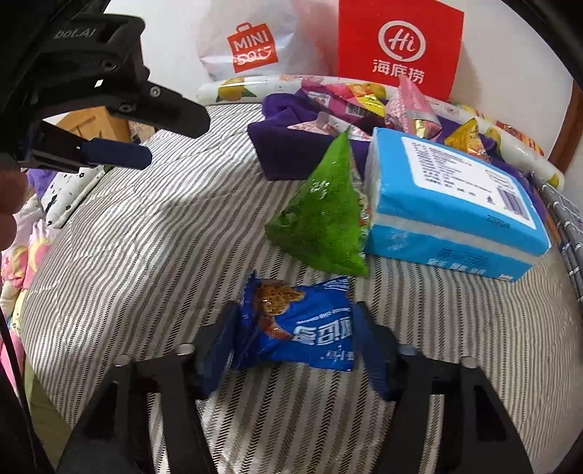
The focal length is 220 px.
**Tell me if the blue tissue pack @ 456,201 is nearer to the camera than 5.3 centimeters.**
Nope.

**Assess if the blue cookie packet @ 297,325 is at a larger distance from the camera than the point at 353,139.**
Nope.

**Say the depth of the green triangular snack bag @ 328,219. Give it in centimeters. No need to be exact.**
About 12 centimeters.

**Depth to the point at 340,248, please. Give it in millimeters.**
About 122 millimeters.

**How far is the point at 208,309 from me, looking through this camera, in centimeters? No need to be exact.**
About 12 centimeters.

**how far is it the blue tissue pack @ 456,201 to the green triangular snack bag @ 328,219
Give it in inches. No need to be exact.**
About 3 inches.

